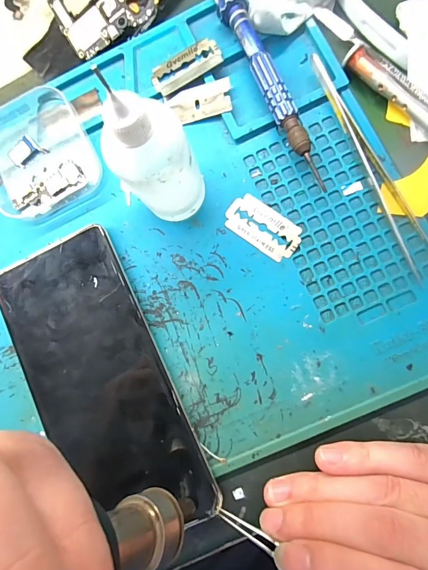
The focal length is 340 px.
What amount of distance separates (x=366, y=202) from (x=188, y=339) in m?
0.120

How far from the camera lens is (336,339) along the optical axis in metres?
0.175

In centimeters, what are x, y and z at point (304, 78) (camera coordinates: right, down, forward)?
(5.2, -11.9, 19.4)

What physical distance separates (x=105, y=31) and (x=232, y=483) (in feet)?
0.882

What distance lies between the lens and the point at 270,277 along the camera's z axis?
18.3 cm

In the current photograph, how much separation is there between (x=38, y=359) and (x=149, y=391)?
6.5 centimetres

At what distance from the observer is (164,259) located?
0.191 meters

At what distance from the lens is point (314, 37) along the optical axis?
19.1 cm

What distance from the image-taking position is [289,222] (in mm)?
184

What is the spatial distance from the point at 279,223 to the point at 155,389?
0.110 m

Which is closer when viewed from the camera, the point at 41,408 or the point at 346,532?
the point at 346,532

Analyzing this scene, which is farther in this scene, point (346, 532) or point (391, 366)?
point (391, 366)

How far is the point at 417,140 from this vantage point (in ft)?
0.598

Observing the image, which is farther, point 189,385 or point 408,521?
point 189,385

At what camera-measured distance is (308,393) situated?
0.173m

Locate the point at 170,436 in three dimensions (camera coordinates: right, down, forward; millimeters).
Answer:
(-22, 77, 171)

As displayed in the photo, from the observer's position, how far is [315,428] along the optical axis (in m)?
0.170

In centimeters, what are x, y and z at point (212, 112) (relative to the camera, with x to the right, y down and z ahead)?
(-0.1, -9.9, 19.4)

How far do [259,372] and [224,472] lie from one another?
0.054 meters

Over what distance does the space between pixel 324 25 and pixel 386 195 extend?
4.09 inches

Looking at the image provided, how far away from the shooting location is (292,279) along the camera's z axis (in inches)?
7.14
